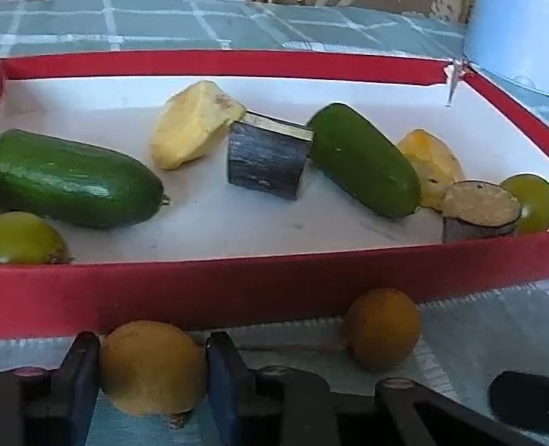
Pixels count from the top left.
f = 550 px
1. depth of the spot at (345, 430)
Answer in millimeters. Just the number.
97
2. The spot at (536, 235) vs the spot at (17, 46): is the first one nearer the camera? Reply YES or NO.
YES.
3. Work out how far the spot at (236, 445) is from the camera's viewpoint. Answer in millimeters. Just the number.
99
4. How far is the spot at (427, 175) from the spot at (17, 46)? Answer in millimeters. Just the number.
327
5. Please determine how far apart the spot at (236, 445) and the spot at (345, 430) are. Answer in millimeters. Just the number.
21
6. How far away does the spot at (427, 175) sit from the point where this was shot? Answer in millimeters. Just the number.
270
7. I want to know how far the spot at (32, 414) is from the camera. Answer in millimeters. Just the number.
89
